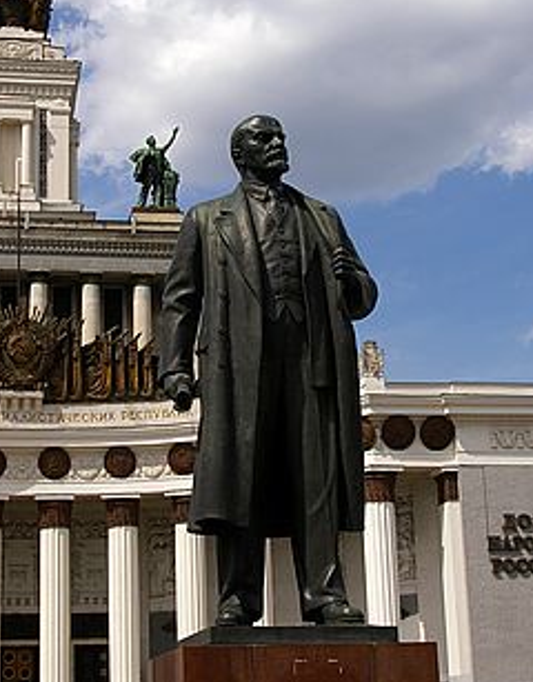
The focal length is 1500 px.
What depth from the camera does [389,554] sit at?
44.9 m

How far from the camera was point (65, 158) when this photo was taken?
6729 centimetres

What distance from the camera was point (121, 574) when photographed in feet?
151

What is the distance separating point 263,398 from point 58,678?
3673 cm

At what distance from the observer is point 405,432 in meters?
46.1

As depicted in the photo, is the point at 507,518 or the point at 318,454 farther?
the point at 507,518

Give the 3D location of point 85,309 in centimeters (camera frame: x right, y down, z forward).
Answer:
(-738, -127, 6111)

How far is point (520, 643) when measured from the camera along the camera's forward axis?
44.6 metres

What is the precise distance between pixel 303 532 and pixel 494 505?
3679 cm

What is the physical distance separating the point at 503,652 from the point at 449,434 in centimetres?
669

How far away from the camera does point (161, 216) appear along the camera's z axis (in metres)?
63.9

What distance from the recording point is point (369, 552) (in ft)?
147

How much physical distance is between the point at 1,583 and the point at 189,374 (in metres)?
38.1

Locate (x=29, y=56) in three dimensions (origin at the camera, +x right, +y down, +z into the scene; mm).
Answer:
(-10916, -13116, 69041)

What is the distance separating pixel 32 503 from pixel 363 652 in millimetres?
38854

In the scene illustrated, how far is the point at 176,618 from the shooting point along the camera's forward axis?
47.2 m

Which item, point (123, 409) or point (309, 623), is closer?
point (309, 623)

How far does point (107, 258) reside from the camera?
6230cm

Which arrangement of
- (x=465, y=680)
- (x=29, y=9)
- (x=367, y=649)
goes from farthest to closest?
(x=29, y=9) > (x=465, y=680) > (x=367, y=649)

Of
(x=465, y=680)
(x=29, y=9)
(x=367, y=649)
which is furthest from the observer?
(x=29, y=9)

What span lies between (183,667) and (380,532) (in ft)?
119

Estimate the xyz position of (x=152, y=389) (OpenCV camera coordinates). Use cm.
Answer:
(-380, 162, 4985)
